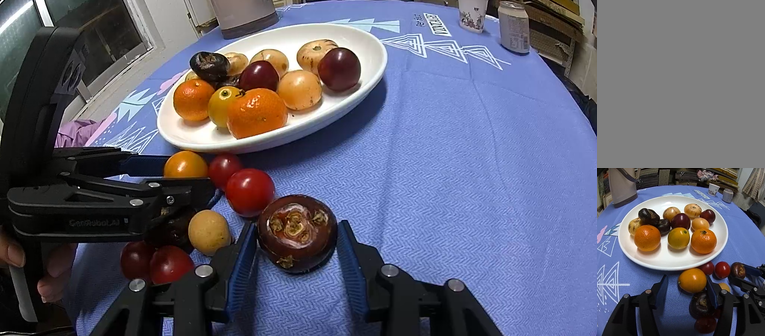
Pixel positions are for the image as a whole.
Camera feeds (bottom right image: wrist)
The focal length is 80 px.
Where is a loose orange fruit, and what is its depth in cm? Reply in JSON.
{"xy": [692, 280], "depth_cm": 9.4}
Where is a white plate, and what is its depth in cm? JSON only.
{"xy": [723, 230], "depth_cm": 16.4}
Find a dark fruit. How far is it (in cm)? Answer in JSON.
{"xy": [701, 303], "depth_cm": 9.1}
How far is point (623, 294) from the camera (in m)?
0.095
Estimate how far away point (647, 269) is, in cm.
12.6
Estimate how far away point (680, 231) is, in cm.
11.8
